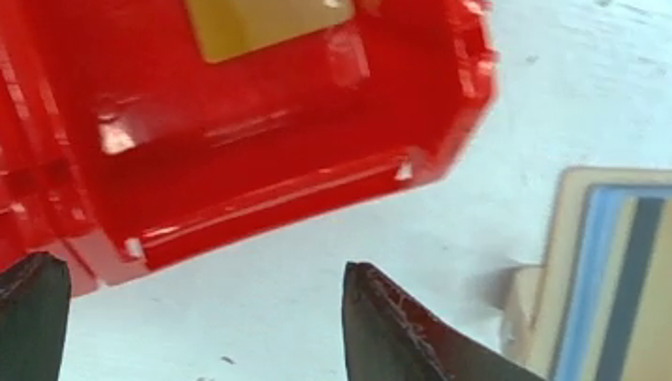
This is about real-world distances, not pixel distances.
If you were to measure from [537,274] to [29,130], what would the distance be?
222mm

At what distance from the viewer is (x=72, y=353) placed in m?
0.30

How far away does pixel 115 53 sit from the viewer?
26.5cm

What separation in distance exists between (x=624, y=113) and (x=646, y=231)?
49 millimetres

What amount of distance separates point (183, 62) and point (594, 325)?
200 millimetres

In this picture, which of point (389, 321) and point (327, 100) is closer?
point (389, 321)

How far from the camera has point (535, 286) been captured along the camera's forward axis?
1.125 feet

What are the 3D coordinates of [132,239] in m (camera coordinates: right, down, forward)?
(-0.062, 0.015, 0.241)

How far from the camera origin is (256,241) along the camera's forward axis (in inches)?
12.02

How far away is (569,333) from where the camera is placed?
34.7 cm

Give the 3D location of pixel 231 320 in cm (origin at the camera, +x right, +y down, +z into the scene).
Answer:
(-4.1, 5.0, 31.3)

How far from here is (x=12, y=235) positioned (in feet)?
0.85

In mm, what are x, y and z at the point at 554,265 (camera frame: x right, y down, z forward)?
(86, 30, 339)

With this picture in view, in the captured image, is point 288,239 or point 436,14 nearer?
point 436,14

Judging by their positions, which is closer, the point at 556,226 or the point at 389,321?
the point at 389,321

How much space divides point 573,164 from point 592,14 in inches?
2.28

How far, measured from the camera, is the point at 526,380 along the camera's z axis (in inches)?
3.68

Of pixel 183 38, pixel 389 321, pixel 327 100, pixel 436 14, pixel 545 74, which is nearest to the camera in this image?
pixel 389 321

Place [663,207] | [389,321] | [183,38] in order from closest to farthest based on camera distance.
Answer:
[389,321] < [183,38] < [663,207]

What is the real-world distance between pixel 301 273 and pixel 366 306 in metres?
0.19

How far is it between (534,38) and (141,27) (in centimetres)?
14.4

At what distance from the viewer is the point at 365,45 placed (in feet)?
0.94

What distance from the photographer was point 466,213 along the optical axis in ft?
1.07
